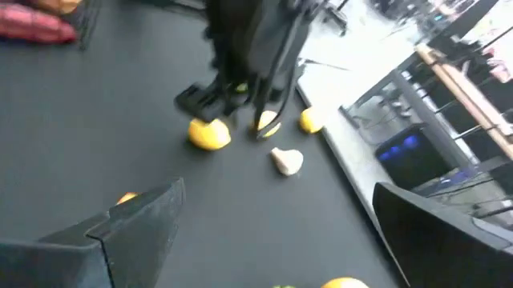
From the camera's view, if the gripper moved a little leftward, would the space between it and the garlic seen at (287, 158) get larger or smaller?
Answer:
larger
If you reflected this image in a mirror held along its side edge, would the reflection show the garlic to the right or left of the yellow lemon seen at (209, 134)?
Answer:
left
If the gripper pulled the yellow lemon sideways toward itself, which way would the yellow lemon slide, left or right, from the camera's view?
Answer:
right
